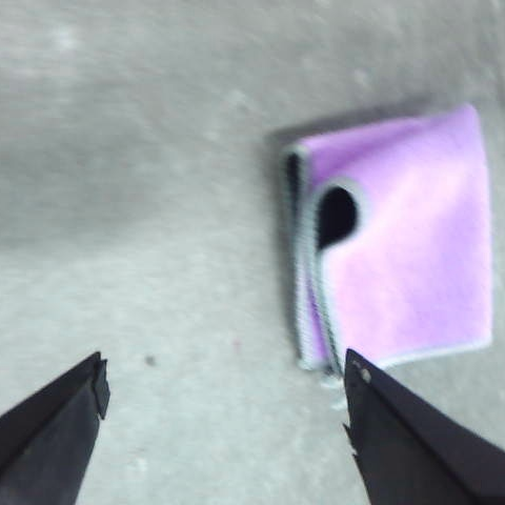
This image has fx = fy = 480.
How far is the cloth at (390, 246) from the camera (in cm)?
26.4
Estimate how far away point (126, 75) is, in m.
0.20
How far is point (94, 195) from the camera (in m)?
0.20
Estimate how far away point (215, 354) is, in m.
0.23
